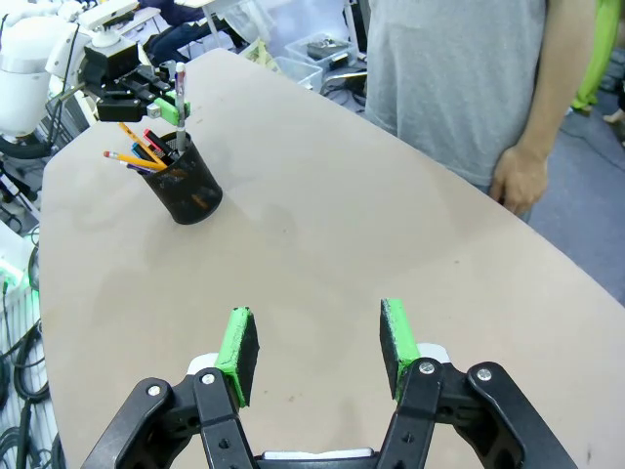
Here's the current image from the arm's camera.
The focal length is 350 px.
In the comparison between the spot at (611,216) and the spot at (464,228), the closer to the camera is the spot at (464,228).
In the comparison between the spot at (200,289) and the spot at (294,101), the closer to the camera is the spot at (200,289).
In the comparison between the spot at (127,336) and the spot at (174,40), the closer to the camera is the spot at (127,336).
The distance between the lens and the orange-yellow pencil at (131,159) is 37.7 centimeters.
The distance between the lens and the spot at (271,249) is 40.1 centimeters.
